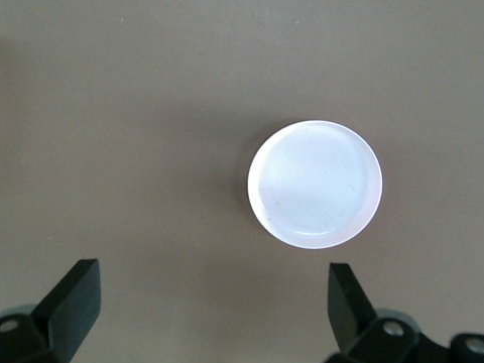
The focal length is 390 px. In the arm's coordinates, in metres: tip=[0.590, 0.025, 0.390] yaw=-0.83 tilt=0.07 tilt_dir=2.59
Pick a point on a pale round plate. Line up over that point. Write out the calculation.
Pale round plate: pixel (315, 185)
Where the gripper would land: (252, 134)
Offset right in the image ≈ 0.090 m
Offset up in the image ≈ -0.072 m
Image right, in the arm's axes = (cos(yaw), sin(yaw)) = (cos(-0.83), sin(-0.83)) = (0.675, -0.738)
Image up, in the arm's axes = (-sin(yaw), cos(yaw)) = (0.738, 0.675)
Move = offset right × image right + offset up × image up = 0.090 × (0.675, -0.738) + (-0.072) × (0.738, 0.675) = (0.008, -0.115) m
New position = tip + move = (0.590, 0.025) + (0.008, -0.115) = (0.598, -0.090) m
Length of the move = √(0.008² + (-0.115)²) = 0.115 m
Lined up before the move (within 0.02 m)? 0.115 ≥ 0.02, so no
